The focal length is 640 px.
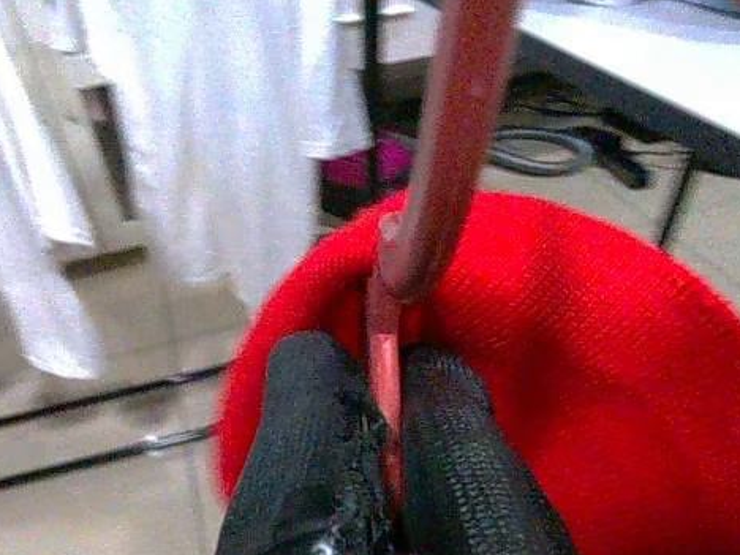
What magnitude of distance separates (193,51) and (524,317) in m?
0.659

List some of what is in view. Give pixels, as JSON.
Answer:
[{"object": "thin hanger", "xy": [456, 113]}]

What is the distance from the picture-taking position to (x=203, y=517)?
2.801 feet

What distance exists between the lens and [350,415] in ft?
0.224

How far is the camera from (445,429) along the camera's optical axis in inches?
2.68

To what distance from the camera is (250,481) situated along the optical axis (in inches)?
2.44

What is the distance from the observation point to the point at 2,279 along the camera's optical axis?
0.689m

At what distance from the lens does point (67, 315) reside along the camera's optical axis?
0.716 meters

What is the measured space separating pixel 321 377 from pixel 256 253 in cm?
72.1

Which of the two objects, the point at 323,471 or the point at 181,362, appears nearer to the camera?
the point at 323,471

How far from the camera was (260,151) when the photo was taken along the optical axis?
69.6 centimetres

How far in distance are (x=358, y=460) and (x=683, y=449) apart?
0.056 m

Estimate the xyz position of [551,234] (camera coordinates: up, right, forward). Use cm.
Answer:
(0.6, 2.6, 9.5)

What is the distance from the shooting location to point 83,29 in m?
0.701

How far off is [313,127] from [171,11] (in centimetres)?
19.5

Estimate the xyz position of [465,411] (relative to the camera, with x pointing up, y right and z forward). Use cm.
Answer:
(-1.5, 1.1, 7.1)

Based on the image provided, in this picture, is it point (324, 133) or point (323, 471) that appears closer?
point (323, 471)

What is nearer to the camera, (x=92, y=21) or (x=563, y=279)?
(x=563, y=279)
